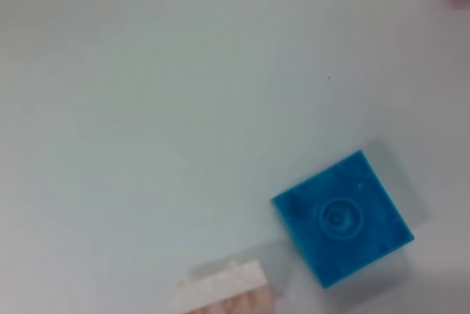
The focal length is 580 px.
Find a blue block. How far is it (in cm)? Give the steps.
Pixel: (342, 219)
Edges: (296, 245), (386, 194)
Span in the image = √((386 - 296)² + (245 - 194)²) = 103 px
Real span ≈ 3.2 cm
Depth = focal length · real span / span in the image = 580 · 3.2 / 103 = 18.0 cm
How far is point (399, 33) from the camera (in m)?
0.198
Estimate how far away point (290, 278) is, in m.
0.188
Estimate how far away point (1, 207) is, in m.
0.196
